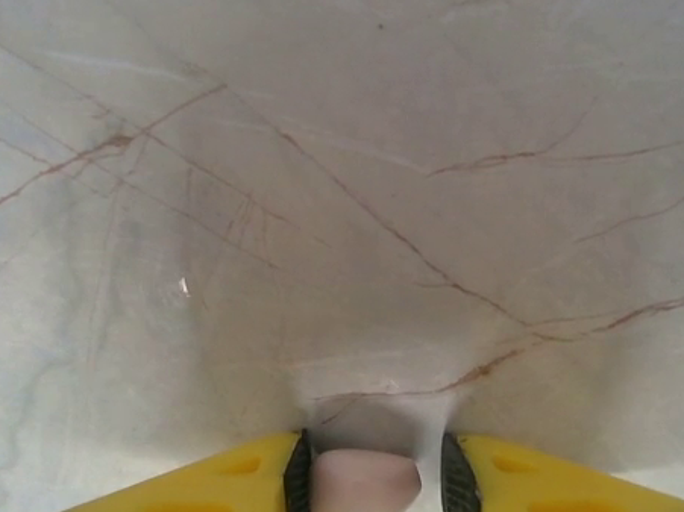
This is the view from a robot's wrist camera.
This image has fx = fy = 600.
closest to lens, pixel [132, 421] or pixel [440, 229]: pixel [440, 229]
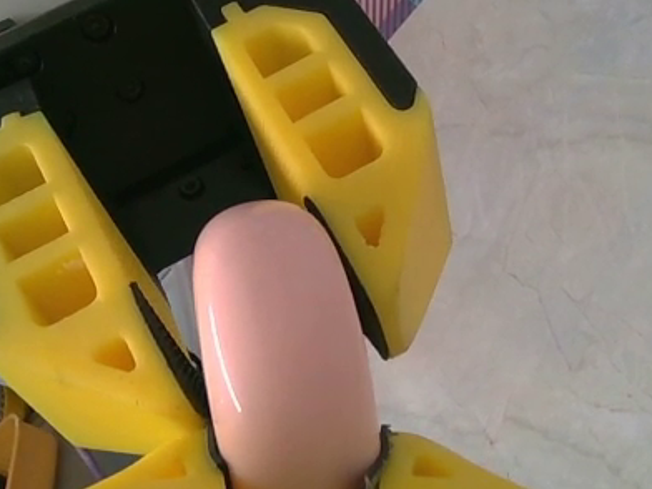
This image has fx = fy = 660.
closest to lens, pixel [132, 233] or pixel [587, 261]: pixel [132, 233]
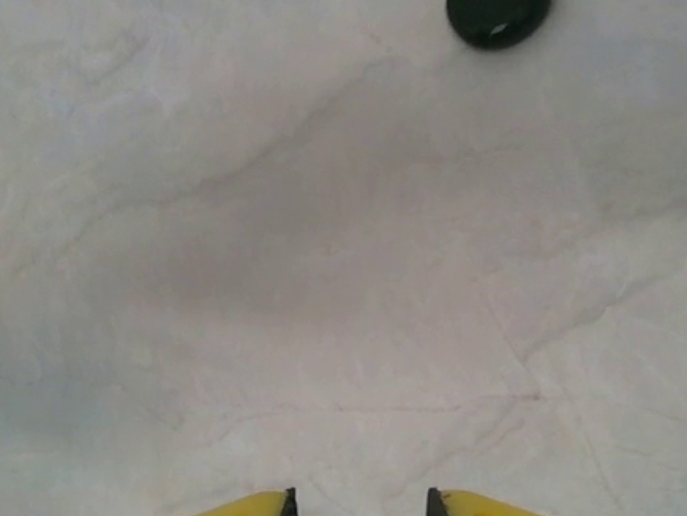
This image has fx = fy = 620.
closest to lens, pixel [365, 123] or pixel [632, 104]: pixel [632, 104]
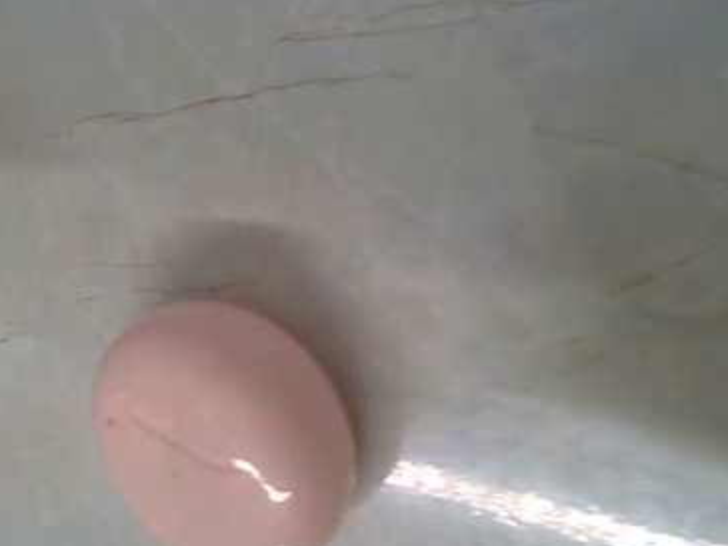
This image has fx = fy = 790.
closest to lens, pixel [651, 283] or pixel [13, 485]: pixel [651, 283]
